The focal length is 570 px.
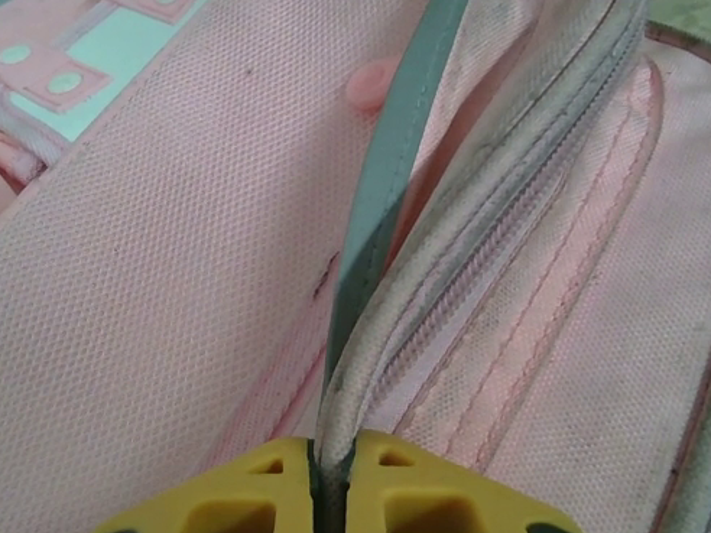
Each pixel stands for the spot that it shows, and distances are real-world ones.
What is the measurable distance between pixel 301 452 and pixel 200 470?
51 mm

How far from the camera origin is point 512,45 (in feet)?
0.439

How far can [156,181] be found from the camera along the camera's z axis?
0.153 meters

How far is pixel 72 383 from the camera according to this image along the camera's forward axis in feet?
0.425

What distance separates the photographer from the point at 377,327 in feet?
0.298

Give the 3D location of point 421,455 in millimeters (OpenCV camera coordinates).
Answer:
(9, 27, 82)

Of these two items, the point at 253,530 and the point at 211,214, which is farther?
the point at 211,214

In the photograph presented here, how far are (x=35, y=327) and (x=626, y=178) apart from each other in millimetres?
153

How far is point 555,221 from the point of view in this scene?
13.3 cm

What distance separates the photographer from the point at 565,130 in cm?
11.3

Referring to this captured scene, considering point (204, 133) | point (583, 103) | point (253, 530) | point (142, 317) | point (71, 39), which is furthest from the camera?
point (71, 39)

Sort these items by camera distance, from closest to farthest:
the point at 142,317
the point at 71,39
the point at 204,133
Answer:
the point at 142,317 → the point at 204,133 → the point at 71,39

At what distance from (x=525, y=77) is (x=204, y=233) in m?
0.087

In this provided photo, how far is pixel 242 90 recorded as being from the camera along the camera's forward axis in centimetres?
16.8

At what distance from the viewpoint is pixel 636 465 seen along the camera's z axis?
11.2 cm

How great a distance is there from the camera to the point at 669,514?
0.111 metres

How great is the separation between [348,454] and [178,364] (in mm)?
67

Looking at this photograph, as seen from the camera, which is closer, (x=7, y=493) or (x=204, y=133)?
(x=7, y=493)

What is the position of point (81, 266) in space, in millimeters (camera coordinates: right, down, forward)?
(-71, 0, 141)

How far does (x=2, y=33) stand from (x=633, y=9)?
0.239 metres

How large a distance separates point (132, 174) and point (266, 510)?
113 millimetres

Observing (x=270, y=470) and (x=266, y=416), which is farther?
(x=266, y=416)

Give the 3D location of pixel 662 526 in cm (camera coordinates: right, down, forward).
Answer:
(5.8, 4.9, 11.0)
